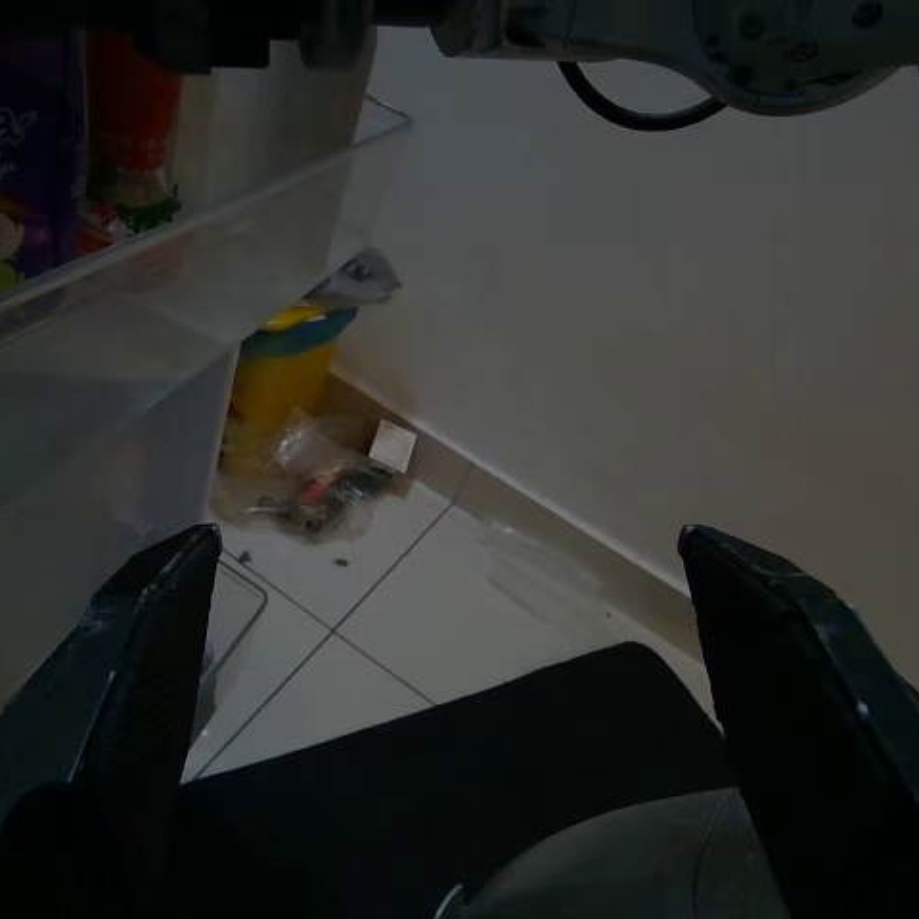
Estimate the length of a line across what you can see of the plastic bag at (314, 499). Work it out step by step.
Physical span: about 18.3 cm
Opposite edges: (258, 461), (361, 531)
Apparent span = sqrt((361 - 258)^2 + (531 - 461)^2) = 125 px
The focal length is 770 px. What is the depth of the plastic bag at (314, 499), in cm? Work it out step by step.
Distance = focal length * physical span / apparent span = 770 * 18.3 / 125 = 112.7 cm
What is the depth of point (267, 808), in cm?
82.0
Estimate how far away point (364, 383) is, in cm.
120.9
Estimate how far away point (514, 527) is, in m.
1.21
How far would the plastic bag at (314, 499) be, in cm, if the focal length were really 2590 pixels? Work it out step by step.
Distance = focal length * physical span / apparent span = 2590 * 18.3 / 125 = 379.2 cm
